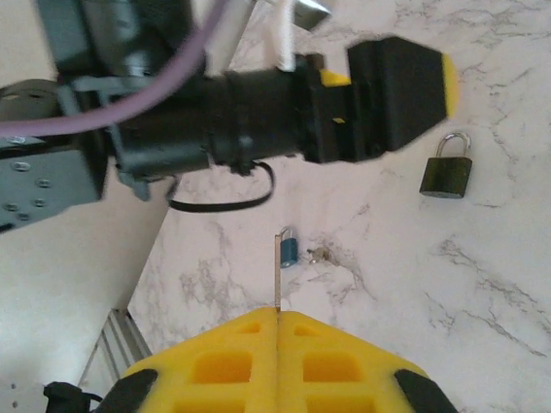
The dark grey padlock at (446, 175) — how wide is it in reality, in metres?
0.030 metres.
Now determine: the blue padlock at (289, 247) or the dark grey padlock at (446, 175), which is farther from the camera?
The blue padlock.
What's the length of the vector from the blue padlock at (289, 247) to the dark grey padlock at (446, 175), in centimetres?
17.0 centimetres.
